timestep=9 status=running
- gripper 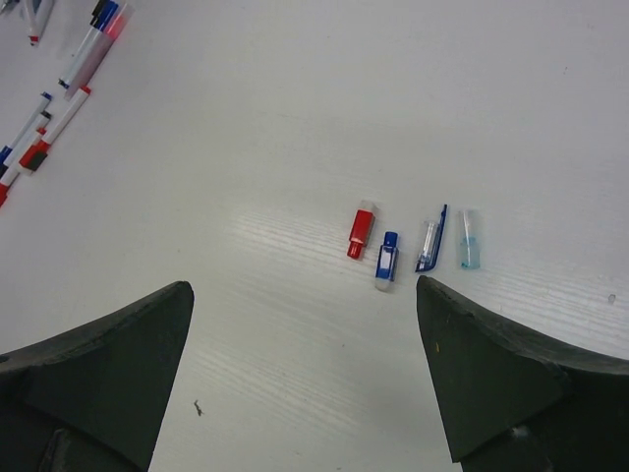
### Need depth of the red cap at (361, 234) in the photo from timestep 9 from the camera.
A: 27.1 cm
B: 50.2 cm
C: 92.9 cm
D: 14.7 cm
A

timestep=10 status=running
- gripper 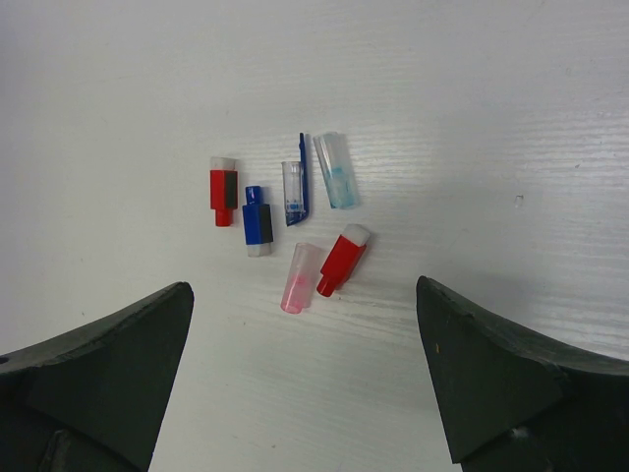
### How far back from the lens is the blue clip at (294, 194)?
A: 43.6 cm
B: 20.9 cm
B

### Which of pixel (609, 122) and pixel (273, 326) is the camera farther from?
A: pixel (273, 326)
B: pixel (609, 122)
A

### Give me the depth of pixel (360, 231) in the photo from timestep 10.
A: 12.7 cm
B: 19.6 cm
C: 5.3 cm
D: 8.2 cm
B

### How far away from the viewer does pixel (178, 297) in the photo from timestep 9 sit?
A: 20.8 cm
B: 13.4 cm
B

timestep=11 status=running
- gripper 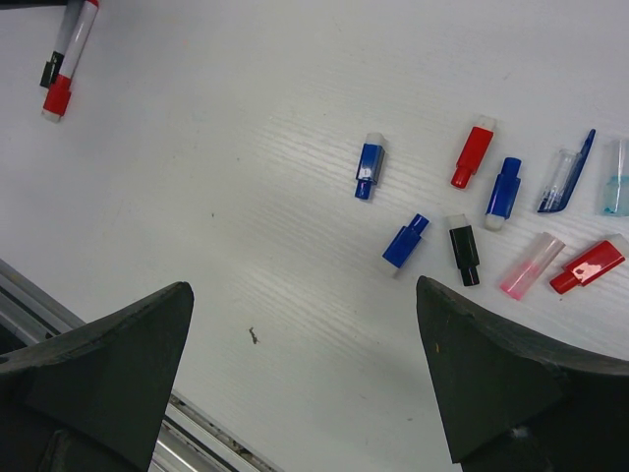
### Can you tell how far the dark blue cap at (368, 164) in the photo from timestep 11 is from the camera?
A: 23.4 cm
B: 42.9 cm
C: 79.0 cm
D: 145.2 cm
A

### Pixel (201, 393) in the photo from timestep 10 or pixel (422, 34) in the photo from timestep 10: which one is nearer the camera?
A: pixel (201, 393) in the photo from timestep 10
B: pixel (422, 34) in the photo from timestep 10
B

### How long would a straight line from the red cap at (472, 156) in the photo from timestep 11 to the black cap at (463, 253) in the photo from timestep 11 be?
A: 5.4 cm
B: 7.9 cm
A

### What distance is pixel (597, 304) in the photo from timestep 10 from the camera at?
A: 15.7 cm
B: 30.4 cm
A

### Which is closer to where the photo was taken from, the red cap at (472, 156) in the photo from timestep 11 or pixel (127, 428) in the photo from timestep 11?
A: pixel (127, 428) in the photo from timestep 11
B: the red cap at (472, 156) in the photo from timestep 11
A

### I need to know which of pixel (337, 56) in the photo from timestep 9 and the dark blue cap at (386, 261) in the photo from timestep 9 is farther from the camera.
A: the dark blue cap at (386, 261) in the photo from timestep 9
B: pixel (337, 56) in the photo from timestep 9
B

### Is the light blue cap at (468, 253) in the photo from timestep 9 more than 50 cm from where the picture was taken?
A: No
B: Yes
A

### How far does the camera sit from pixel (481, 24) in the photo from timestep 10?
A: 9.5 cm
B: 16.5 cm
B

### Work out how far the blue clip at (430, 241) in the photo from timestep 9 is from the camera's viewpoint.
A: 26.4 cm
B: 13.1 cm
A

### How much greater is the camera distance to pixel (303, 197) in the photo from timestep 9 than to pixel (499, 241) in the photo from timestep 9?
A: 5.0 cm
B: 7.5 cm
A

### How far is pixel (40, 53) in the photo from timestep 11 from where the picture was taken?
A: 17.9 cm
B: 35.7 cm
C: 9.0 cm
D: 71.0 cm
B

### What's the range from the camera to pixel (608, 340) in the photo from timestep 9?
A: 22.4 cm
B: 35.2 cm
A

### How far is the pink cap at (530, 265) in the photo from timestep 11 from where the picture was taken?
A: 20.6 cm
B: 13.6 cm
A

